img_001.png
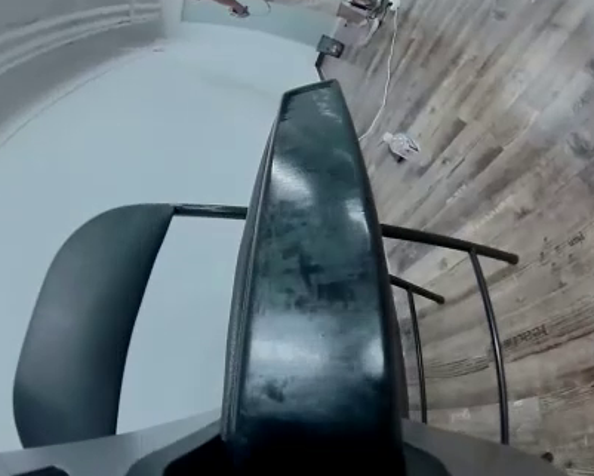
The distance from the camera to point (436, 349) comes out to 563 mm.
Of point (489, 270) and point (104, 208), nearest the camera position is point (489, 270).
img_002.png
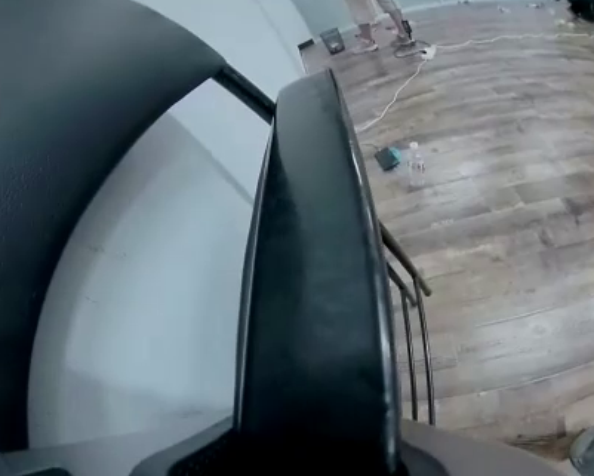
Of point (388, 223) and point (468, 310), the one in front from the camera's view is point (468, 310).
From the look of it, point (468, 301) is 621 mm from the camera.
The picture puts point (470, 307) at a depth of 609 mm.
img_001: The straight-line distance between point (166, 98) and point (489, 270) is 1804 mm.
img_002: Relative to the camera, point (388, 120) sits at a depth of 1263 mm.
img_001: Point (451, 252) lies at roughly 636 mm from the camera.
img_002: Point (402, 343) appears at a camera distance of 645 mm.
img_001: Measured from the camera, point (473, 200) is 600 mm away.
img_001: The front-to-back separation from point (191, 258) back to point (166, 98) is 617 mm.
